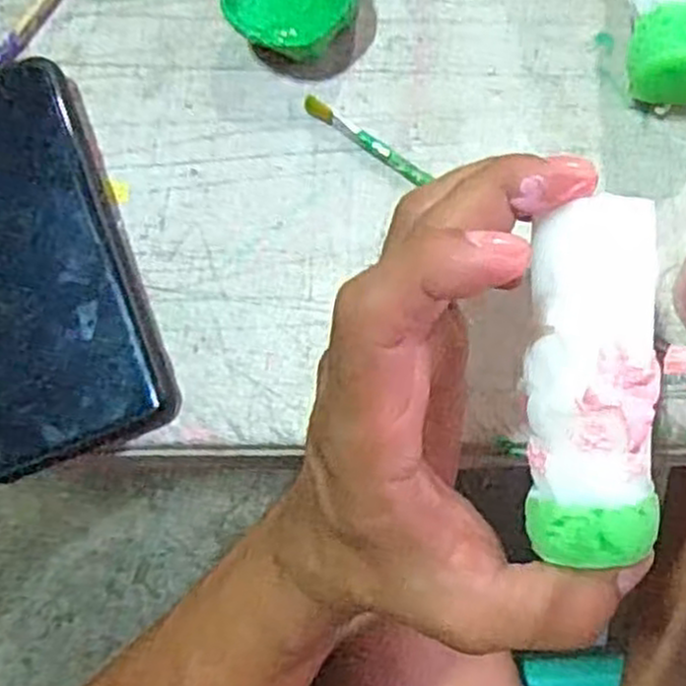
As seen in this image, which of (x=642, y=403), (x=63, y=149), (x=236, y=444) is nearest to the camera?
(x=642, y=403)

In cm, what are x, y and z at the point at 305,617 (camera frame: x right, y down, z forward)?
(-1.0, 9.3, 26.9)

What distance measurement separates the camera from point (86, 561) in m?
1.165

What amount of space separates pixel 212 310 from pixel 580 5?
202mm

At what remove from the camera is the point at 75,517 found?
3.808 feet

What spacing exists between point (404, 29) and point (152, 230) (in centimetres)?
13.6

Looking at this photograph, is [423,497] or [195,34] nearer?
[423,497]

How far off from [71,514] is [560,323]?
3.491 feet

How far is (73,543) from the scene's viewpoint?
45.73 inches

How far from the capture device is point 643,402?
0.203 meters

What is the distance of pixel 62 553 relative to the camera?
115.8 cm

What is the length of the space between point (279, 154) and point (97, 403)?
0.402 ft

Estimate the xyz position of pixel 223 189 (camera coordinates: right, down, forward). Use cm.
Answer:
(-4.6, -6.3, 33.9)

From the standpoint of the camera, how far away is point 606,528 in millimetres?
208

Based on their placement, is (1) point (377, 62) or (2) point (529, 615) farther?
(1) point (377, 62)

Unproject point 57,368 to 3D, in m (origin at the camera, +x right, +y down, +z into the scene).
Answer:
(-0.105, 0.010, 0.328)

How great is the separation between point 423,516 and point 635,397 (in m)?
0.069

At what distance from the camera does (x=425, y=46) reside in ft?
1.095

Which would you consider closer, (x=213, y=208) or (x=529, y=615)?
(x=529, y=615)

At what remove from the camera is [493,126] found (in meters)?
0.317

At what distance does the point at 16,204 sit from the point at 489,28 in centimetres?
20.6

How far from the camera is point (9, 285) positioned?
0.335 metres

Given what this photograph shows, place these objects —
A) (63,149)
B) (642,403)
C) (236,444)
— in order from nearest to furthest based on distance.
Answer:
(642,403) → (236,444) → (63,149)
